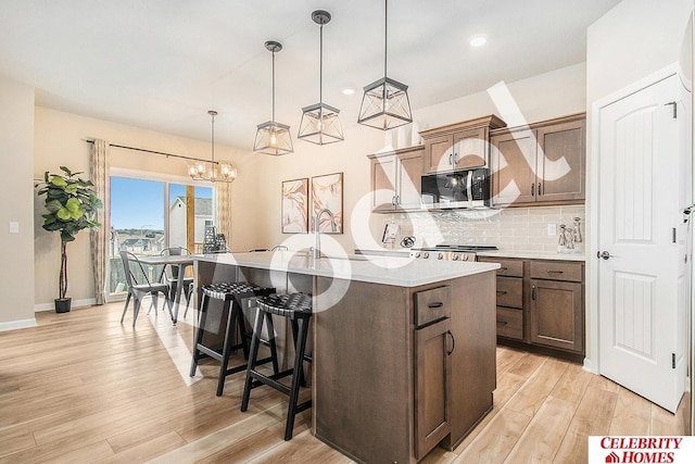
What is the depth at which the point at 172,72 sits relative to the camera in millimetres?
3779

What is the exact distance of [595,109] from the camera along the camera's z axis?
2.82 meters

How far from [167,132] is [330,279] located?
5.44m

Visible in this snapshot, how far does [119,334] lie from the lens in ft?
12.5

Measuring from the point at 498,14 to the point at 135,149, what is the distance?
5.42 meters

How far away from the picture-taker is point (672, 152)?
223cm

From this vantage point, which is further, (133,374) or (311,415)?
(133,374)

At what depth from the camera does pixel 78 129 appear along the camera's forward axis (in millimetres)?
5168

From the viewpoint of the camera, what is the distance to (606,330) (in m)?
2.69

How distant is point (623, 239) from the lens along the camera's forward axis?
2.56m

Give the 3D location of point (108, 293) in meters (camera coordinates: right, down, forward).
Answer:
(-3.61, 0.93, 5.40)

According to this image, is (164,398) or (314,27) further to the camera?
(314,27)

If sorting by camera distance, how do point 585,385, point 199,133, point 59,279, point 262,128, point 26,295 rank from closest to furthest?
point 585,385, point 262,128, point 26,295, point 59,279, point 199,133

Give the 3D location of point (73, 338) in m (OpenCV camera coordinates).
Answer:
(-2.78, 1.08, 3.63)

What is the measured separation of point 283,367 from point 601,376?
2398mm

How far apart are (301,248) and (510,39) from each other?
443 cm

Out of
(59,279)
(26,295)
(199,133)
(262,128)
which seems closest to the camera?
(262,128)

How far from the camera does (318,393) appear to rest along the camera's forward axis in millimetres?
1910

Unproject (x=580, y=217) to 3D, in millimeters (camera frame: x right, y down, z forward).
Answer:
(2230, -135, 3430)

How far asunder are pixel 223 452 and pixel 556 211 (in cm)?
350

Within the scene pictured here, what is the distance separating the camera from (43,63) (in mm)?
3602

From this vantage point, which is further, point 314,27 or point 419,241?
point 419,241

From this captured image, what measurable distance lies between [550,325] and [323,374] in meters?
2.27
